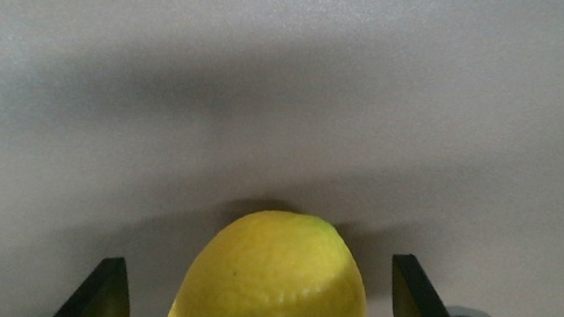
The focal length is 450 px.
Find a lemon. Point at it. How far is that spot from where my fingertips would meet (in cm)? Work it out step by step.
Where the fingertips would meet: at (261, 262), depth ≈ 16.4 cm
Lemon: at (270, 300), depth ≈ 13.4 cm
Forward = object depth - fingertip depth = 13.4 - 16.4 = -3.0 cm
Right of the fingertips ≈ 0.5 cm
Down from the fingertips ≈ 0.0 cm
Distance = sqrt(forward^2 + right^2 + down^2) = sqrt((-3.0)^2 + 0.5^2 + 0.0^2) = 3.0 cm
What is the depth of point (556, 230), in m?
0.180
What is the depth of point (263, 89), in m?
0.169
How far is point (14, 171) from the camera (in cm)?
17.3
